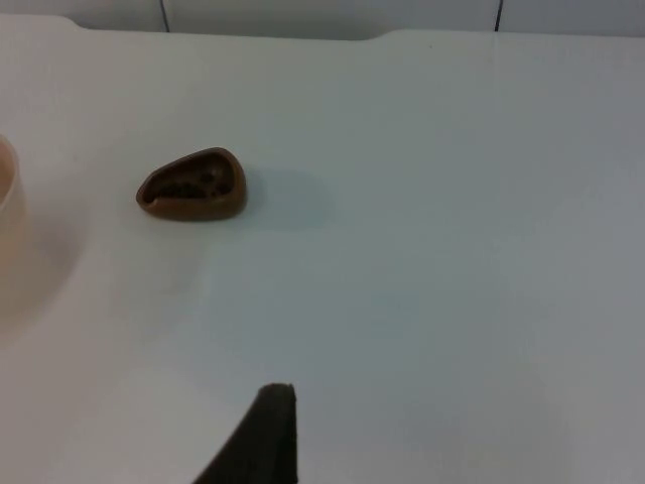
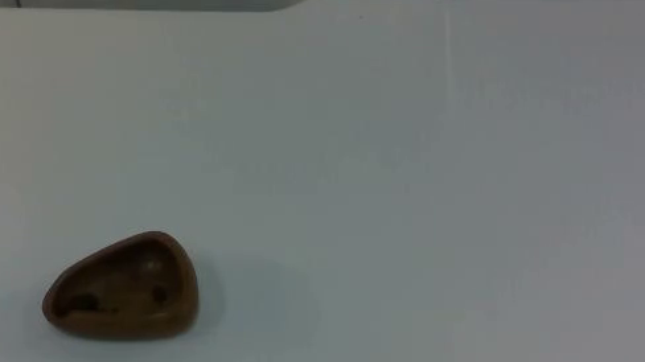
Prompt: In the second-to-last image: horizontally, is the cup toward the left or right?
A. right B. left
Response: B. left

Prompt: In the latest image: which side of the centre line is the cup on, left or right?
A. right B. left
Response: B. left

